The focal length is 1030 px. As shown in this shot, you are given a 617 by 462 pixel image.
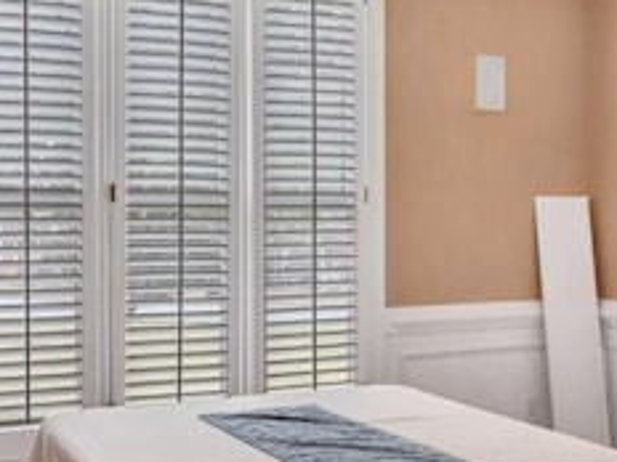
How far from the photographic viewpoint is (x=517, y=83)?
4.66 m

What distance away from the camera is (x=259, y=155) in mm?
4173

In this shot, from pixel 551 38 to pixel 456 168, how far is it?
80cm

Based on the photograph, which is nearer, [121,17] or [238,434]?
[238,434]

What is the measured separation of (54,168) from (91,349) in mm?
683

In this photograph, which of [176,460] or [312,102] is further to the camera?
[312,102]

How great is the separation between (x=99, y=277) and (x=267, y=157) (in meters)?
0.81

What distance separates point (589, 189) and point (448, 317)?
96 centimetres

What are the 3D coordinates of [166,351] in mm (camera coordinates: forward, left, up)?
(4042, 540, -467)

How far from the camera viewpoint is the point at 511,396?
4.66m

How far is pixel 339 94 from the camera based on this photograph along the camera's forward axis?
4.31 metres

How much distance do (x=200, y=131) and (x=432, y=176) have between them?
1.06 metres

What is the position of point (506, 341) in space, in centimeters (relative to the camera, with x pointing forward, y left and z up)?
(464, -91, -50)

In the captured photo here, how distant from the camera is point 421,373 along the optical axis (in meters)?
4.50

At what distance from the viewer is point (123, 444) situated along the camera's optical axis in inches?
101

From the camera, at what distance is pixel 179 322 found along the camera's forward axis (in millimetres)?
4067

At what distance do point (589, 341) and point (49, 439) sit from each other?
2.74m

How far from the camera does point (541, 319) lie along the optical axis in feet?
15.4

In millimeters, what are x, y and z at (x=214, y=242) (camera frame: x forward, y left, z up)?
(4128, 365, -48)

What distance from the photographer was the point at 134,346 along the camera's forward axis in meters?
4.00
